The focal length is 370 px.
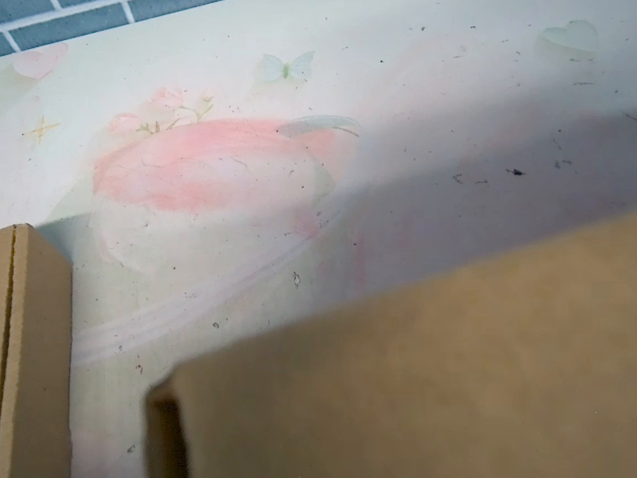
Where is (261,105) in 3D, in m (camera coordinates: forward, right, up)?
(0.270, -0.044, 0.089)

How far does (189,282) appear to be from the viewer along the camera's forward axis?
19.6 cm

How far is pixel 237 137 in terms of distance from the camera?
25.4 cm

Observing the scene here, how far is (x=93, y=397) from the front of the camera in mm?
164

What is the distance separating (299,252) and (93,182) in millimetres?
154

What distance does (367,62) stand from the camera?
0.951 ft

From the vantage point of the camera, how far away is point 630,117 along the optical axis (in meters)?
0.252

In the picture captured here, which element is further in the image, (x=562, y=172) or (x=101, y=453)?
(x=562, y=172)

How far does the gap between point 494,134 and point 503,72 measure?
2.19 inches

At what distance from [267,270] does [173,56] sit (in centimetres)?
21.6

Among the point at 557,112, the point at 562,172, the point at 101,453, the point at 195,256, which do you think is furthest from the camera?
the point at 557,112

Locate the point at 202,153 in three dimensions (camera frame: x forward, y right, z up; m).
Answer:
(0.247, -0.081, 0.054)

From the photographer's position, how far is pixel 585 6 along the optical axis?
31.2 cm

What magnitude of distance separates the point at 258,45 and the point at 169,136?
0.365ft

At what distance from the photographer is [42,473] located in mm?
130

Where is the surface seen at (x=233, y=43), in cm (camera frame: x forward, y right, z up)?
(31.0, -7.4, 15.2)

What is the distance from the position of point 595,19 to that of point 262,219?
275mm

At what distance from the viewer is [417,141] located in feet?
0.810

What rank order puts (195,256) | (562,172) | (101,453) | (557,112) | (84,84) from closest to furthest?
(101,453) < (195,256) < (562,172) < (557,112) < (84,84)

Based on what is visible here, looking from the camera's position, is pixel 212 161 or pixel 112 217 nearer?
pixel 112 217

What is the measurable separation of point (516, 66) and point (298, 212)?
18.1 cm

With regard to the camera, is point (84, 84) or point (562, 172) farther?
point (84, 84)

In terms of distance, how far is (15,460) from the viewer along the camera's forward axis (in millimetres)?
118
